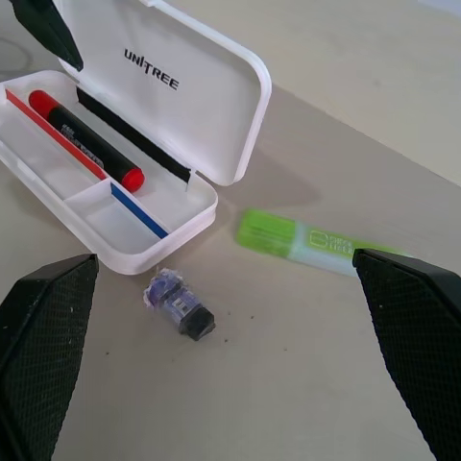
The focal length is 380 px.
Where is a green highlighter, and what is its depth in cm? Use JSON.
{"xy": [313, 241], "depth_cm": 22.3}
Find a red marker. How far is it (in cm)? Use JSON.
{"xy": [84, 140], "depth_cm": 24.5}
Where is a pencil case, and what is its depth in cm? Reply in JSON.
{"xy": [136, 125], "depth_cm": 25.9}
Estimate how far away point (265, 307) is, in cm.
20.5
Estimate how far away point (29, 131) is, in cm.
26.6
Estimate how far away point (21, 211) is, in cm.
22.2
